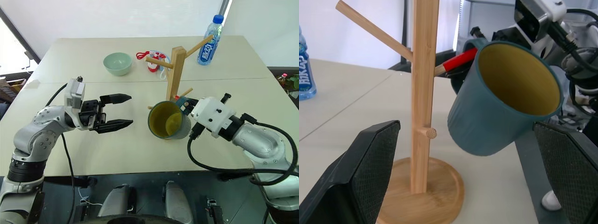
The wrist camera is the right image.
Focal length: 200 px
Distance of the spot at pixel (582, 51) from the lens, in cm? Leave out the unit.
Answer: 27.5
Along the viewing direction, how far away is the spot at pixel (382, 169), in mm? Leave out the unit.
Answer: 79
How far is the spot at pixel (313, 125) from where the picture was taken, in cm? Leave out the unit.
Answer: 39.7
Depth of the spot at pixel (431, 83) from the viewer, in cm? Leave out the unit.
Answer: 20.0
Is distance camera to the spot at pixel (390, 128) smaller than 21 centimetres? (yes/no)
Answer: Yes.
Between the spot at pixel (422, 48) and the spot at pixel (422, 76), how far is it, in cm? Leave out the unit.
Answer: 2.7
